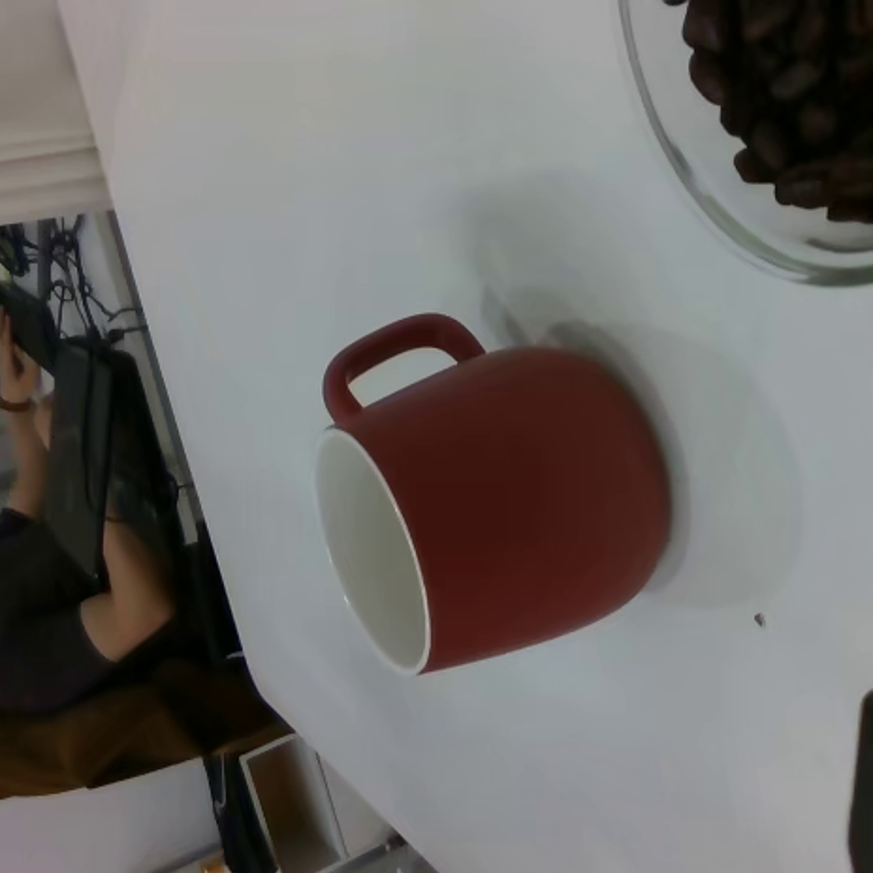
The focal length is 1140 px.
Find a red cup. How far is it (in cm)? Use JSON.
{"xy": [495, 493], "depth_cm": 31.9}
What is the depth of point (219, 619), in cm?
199.7
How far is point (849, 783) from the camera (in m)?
0.325
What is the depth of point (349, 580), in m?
0.375
